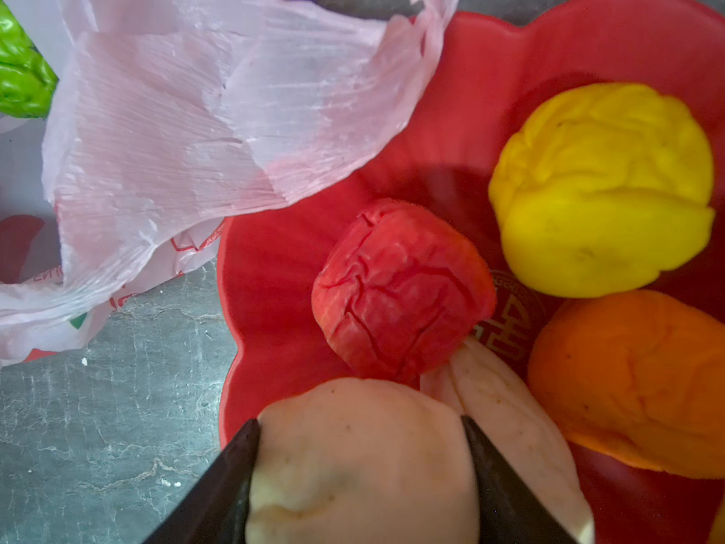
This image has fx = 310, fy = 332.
What's the depth to the red flower-shaped dish near <536, 57>? Answer in a sentence.
That's 12.0 centimeters.
Is distance camera to pixel <87, 362> smaller than 10 centimeters? Return a boolean.
false
ok so pixel <192, 253> and pixel <681, 448>, which one is further away from the camera in this shot
Tell me briefly.
Pixel <192, 253>, by depth.
For this image, determine the depth of pixel <181, 57>. Answer in a sentence.
I'd estimate 10.5 centimeters.
depth of pixel <596, 50>
Tell me briefly.
Maybe 11.9 centimeters.
